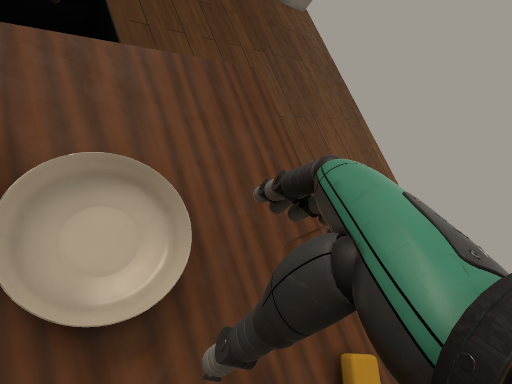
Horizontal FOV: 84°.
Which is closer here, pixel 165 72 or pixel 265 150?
pixel 165 72

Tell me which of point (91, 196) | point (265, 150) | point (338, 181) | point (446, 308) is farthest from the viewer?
point (265, 150)

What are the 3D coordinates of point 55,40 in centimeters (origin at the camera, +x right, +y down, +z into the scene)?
(-33.6, -25.4, 47.5)

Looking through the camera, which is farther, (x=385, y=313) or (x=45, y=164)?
(x=45, y=164)

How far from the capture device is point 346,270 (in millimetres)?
91

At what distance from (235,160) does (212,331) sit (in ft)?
1.065

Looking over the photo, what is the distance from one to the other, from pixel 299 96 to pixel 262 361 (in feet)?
7.264

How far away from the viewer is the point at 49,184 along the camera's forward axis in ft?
1.188

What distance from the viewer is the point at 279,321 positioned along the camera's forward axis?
108mm

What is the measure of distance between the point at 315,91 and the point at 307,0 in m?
1.202

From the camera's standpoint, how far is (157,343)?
382 millimetres

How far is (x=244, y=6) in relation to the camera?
244.6 cm

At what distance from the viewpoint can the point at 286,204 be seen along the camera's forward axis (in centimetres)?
22.2

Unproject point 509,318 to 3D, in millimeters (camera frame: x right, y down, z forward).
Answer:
(47, 24, 53)

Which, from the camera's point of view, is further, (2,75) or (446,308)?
(2,75)

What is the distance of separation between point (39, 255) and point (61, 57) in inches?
13.07

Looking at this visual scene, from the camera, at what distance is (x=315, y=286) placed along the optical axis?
0.095 meters

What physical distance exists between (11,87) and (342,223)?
0.516 metres

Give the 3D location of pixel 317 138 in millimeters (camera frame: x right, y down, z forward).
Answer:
(491, -427, 2259)

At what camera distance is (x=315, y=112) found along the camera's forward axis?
240.4cm

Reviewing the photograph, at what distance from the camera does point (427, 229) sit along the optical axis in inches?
3.33

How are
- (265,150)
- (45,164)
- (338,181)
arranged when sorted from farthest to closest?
1. (265,150)
2. (45,164)
3. (338,181)

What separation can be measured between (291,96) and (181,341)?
2.168 meters
